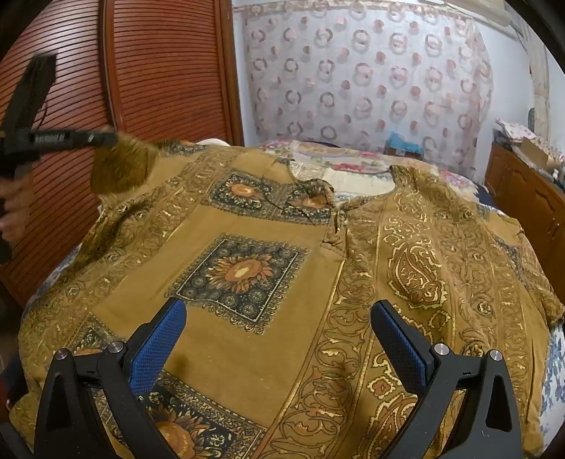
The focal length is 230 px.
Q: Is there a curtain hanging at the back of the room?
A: Yes, there is.
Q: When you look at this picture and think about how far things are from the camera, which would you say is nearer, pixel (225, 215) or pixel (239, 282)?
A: pixel (239, 282)
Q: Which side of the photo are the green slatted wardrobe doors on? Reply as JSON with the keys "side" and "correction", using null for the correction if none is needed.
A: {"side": "left", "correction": "The slatted wardrobe doors are brown, not green."}
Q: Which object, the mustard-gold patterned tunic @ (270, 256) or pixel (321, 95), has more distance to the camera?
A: pixel (321, 95)
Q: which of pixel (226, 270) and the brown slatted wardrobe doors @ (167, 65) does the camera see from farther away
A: brown slatted wardrobe doors @ (167, 65)
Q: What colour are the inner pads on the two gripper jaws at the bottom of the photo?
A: The inner pads are blue.
